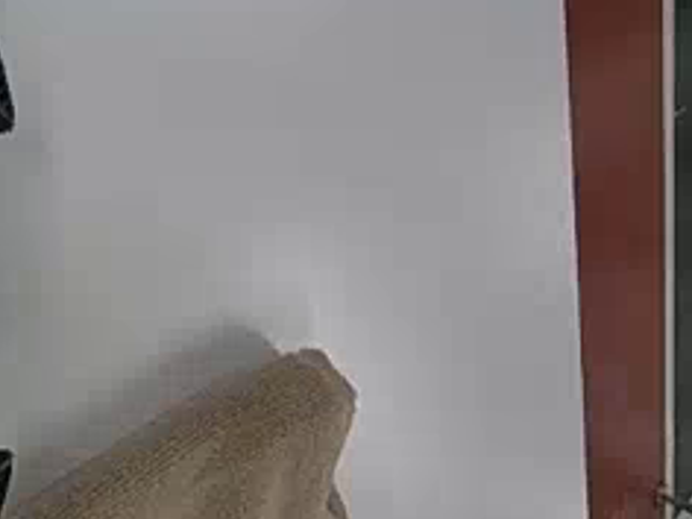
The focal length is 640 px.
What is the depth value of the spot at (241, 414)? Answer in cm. 26.4
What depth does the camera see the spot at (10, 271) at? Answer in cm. 20.9
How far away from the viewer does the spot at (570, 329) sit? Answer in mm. 505
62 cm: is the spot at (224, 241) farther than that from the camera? Nope.
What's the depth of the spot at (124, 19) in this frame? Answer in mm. 230
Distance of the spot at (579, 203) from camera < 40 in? Nope.
